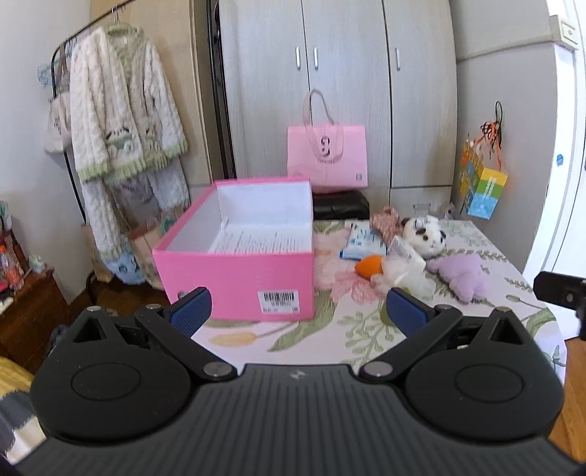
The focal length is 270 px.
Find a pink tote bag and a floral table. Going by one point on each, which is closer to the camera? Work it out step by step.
Pink tote bag: pixel (327, 161), depth: about 105.2 cm
Floral table: pixel (329, 340), depth: about 31.7 cm
Depths: 31.7 < 105.2
Closer: floral table
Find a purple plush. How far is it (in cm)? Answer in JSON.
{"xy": [461, 275], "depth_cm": 35.9}
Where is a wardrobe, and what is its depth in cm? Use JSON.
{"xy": [329, 73], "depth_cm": 101.0}
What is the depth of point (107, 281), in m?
1.260
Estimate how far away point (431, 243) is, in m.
0.422
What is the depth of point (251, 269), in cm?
31.0
